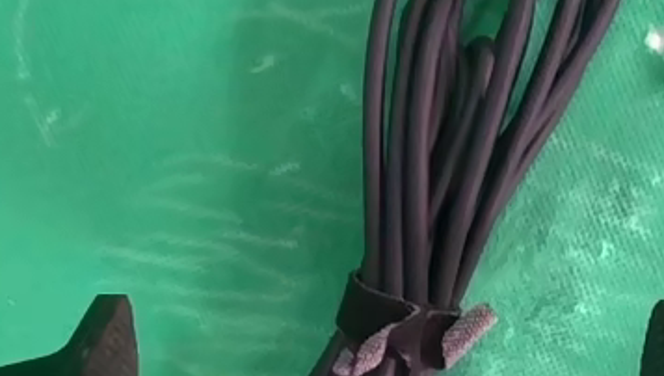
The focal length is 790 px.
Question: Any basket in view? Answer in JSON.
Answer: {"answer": false}

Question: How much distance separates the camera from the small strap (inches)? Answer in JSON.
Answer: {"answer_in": 5.9}

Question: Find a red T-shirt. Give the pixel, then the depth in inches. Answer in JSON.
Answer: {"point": null, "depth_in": null}

